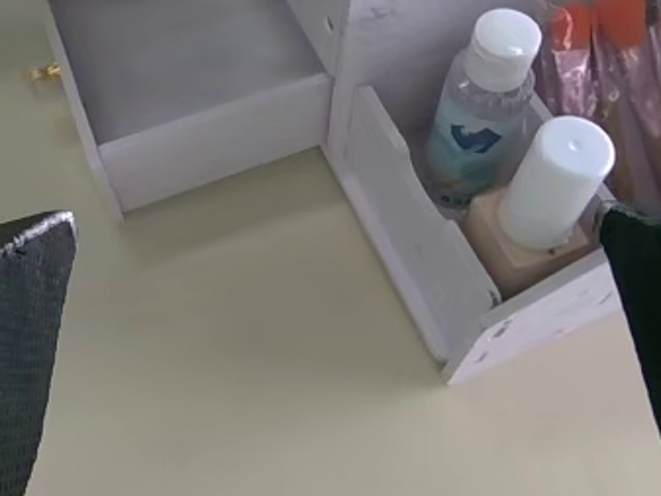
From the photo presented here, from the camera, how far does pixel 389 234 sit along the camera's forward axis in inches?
13.41

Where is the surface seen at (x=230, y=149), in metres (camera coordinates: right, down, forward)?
(-0.046, -0.045, 0.347)

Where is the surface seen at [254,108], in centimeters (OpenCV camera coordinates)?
(-3.3, -6.0, 32.8)

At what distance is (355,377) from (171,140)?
0.416ft

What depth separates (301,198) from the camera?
1.201 feet

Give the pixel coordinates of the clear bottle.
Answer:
(481, 100)

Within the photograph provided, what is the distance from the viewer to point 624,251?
10.2 centimetres

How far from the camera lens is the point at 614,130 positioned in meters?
0.344

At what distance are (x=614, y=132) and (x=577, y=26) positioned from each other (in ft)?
0.161

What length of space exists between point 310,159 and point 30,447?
0.974ft

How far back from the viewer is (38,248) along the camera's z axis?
0.285 ft

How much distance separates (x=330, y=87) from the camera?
331mm

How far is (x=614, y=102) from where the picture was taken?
1.132ft

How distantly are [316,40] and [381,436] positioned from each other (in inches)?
6.55

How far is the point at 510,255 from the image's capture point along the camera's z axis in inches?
10.88

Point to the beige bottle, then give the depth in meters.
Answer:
(544, 193), 0.257 meters
